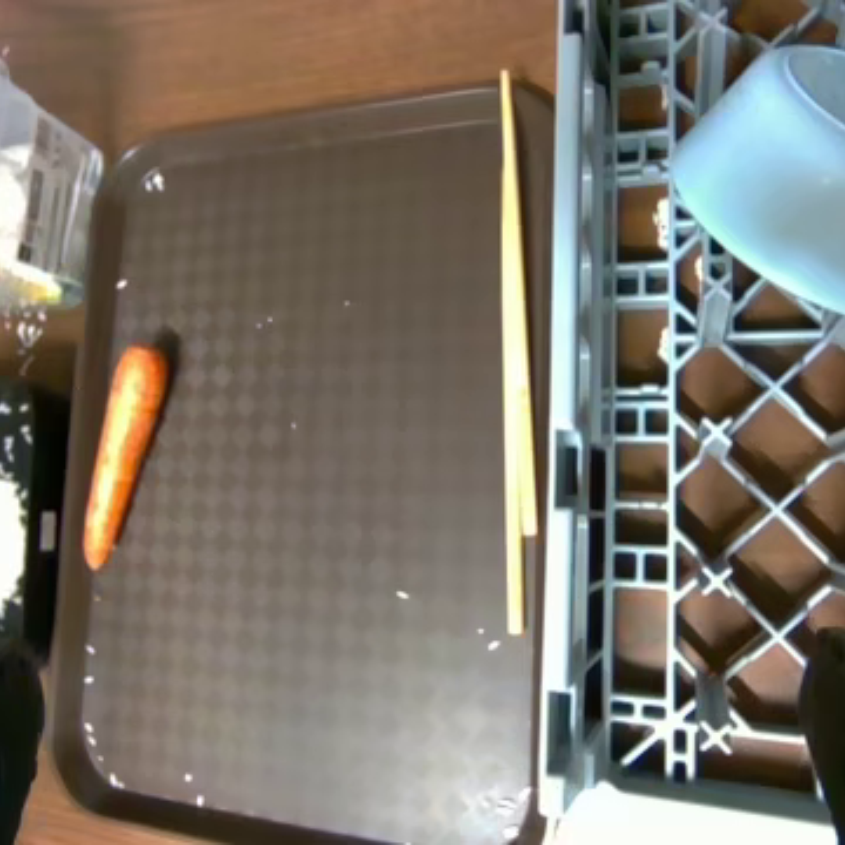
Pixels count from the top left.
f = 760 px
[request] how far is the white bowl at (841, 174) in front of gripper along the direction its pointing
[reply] 18.3 centimetres
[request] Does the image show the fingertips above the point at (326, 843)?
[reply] yes
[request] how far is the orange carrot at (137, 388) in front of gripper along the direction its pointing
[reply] 33.7 centimetres
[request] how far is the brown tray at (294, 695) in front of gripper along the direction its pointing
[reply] 23.9 centimetres
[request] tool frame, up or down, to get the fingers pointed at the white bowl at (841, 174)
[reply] up
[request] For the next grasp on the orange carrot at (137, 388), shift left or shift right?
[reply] left
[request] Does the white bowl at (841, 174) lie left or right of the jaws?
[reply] right
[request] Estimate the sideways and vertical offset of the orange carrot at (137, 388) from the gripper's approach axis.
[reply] 16.4 centimetres to the left, 9.7 centimetres down
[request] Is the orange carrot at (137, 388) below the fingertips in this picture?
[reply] no
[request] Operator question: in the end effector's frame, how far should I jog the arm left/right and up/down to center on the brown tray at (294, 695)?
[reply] 6.7 centimetres to the left, 23.6 centimetres down
